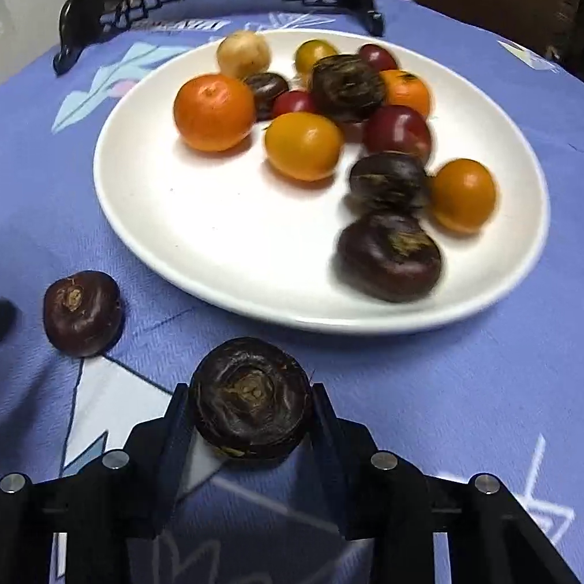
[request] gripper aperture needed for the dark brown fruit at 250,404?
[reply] 4 centimetres, roughly.
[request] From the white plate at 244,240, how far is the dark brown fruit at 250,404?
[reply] roughly 8 centimetres
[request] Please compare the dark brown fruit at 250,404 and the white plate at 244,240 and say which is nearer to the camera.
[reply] The dark brown fruit, it seems.
